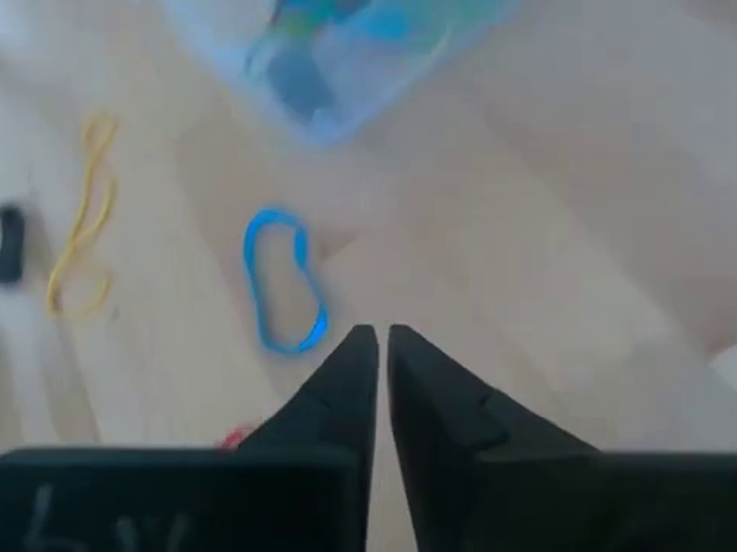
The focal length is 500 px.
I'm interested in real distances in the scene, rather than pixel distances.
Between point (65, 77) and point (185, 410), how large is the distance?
0.895ft

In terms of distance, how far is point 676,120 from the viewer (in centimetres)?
19.9

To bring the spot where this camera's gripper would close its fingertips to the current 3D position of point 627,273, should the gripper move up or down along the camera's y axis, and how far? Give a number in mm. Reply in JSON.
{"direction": "up", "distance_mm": 19}

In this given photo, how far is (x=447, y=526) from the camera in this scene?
0.072m

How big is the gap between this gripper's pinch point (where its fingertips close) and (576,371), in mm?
101

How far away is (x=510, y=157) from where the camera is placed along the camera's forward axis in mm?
215

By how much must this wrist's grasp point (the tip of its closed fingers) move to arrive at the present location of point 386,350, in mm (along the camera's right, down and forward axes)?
(4, 12, 94)

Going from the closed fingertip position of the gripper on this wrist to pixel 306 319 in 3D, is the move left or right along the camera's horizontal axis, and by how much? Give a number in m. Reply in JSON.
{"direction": "left", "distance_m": 0.031}

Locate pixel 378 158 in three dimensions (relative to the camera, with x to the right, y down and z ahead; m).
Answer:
(0.004, -0.055, 0.236)

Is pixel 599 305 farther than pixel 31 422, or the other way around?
pixel 31 422

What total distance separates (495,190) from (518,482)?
0.571ft

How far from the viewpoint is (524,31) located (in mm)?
234

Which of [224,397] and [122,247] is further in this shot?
[122,247]

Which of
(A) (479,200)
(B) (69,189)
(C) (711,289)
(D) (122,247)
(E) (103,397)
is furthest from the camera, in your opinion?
(B) (69,189)

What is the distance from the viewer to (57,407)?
9.77 inches

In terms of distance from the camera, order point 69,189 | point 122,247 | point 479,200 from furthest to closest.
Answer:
point 69,189
point 122,247
point 479,200

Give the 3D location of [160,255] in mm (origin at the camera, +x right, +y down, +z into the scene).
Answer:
(-111, -11, 259)

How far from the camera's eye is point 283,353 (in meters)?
0.218

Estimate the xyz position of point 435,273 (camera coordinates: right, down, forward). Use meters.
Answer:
(0.027, -0.001, 0.209)

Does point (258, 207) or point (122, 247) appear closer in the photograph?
point (258, 207)

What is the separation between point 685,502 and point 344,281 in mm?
187

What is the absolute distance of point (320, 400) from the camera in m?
0.069

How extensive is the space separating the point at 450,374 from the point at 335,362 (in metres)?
0.019

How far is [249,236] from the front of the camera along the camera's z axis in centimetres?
24.3

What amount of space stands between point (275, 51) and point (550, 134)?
117mm

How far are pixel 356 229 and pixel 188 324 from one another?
0.312 feet

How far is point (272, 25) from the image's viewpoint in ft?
0.945
